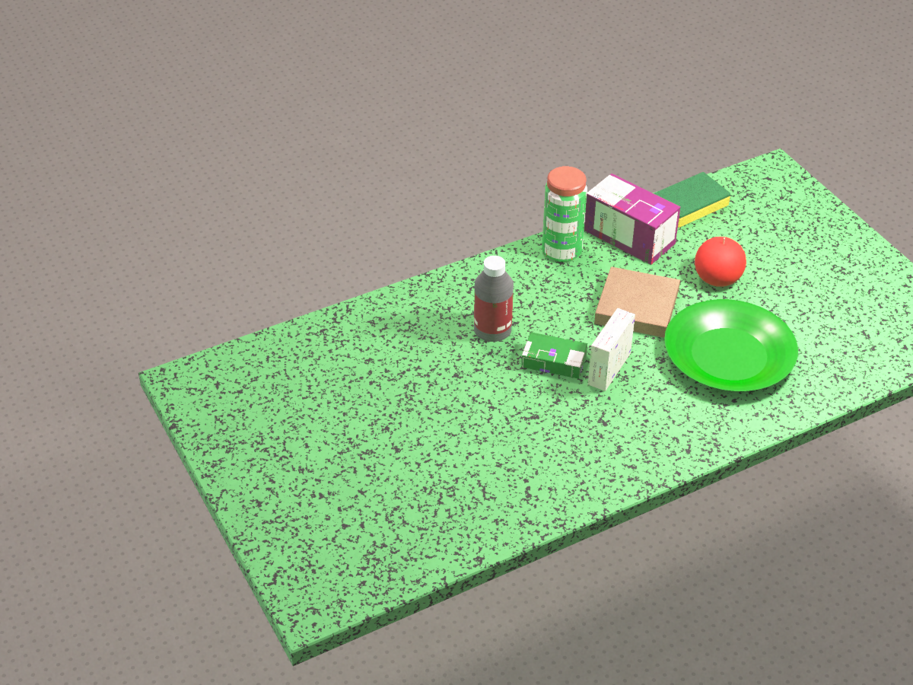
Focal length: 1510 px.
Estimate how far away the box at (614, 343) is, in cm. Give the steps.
Real size ~ 11.5 cm
Opposite edges: (588, 383), (634, 314)
Size in the image = sqrt((634 - 588)**2 + (383 - 314)**2) = 83 px
Depth = focal length * real size / size in the image = 1510 * 11.5 / 83 = 209.2 cm
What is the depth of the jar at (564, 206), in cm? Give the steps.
Real size ~ 14.7 cm
Opposite edges: (560, 261), (567, 167)
Size in the image = sqrt((567 - 560)**2 + (261 - 167)**2) = 94 px
Depth = focal length * real size / size in the image = 1510 * 14.7 / 94 = 236.1 cm
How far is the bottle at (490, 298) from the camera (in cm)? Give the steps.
Real size ~ 5.3 cm
Opposite edges: (474, 298), (512, 298)
Size in the image = 512 - 474 = 38 px
Depth = focal length * real size / size in the image = 1510 * 5.3 / 38 = 210.6 cm
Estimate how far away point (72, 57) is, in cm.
404.1
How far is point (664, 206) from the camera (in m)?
2.27
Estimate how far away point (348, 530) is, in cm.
191.7
